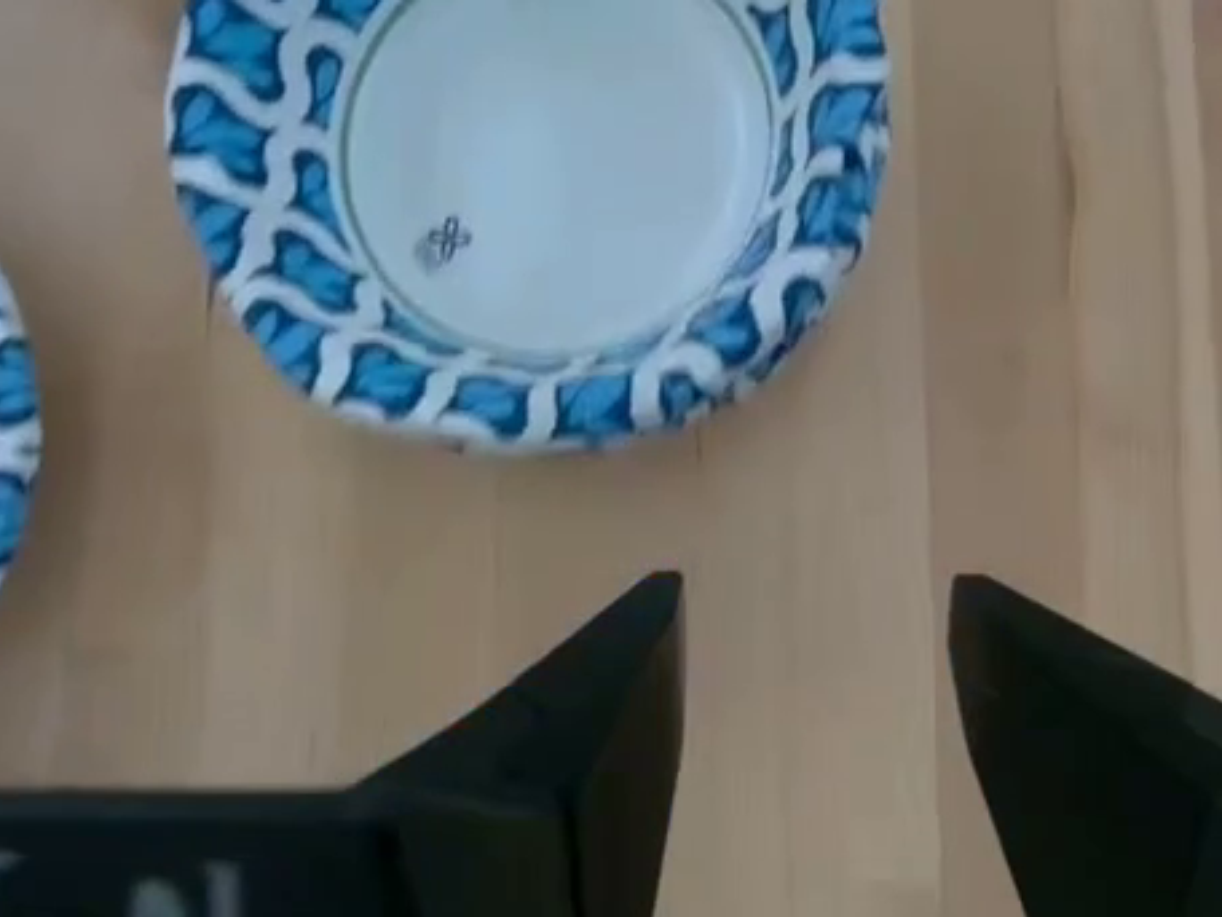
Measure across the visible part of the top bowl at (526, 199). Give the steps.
Actual size: about 16.9 cm
Edges: (194, 225), (866, 225)
Apparent size = 866 - 194 = 672 px
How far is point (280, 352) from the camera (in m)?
0.219
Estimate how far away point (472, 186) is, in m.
0.282
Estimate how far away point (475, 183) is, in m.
0.283
